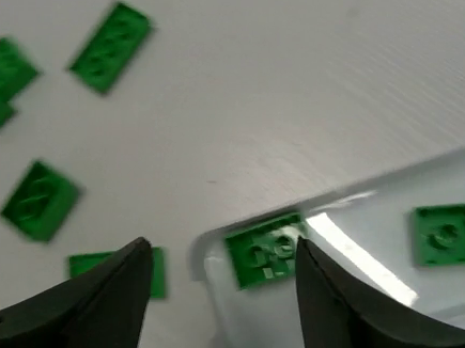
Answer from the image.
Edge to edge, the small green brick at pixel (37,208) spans 3.6 cm.
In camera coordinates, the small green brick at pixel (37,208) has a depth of 27.3 cm.
